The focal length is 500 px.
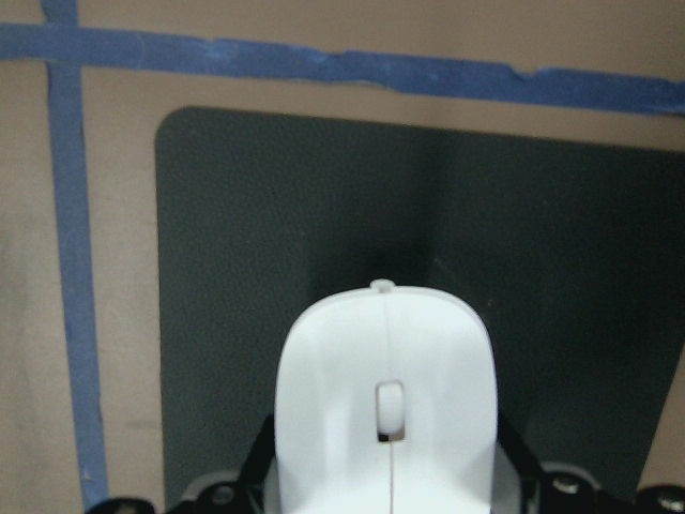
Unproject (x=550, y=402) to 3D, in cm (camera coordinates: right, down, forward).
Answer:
(6.8, 4.8, 16.4)

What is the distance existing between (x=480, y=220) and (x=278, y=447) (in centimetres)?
8.4

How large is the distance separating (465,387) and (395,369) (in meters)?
0.02

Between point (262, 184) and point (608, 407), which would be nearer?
point (262, 184)

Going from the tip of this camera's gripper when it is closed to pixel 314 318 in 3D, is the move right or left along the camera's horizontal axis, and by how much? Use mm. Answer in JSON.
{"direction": "left", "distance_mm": 19}

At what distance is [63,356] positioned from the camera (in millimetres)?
164

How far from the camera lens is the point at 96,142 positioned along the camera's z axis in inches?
5.58

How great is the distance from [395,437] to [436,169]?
73 millimetres

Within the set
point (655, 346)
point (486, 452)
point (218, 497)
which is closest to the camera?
point (218, 497)

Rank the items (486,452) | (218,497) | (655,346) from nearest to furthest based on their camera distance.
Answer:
(218,497), (486,452), (655,346)

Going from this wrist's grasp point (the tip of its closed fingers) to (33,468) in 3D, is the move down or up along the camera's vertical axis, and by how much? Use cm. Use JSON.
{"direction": "down", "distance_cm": 1.9}

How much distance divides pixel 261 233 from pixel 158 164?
35 mm

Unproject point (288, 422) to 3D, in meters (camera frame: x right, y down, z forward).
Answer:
(-0.014, 0.041, 0.123)

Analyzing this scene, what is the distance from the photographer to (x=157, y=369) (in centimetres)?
16.5

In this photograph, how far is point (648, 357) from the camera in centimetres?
15.8

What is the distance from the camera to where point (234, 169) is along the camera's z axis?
14.3cm

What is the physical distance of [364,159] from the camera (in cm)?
14.1

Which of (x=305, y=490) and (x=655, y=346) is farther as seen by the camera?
(x=655, y=346)

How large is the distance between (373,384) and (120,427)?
102 millimetres

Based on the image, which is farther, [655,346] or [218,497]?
[655,346]

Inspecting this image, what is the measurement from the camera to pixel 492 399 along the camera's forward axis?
0.420 feet

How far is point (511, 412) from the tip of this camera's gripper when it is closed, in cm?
4.4

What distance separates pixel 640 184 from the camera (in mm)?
141

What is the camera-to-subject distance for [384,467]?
0.13 meters

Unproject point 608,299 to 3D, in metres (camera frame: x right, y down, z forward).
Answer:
(0.081, 0.013, 0.152)

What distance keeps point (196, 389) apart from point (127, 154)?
78 millimetres

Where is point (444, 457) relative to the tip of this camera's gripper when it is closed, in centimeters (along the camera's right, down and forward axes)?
(1.4, -0.6, -3.3)
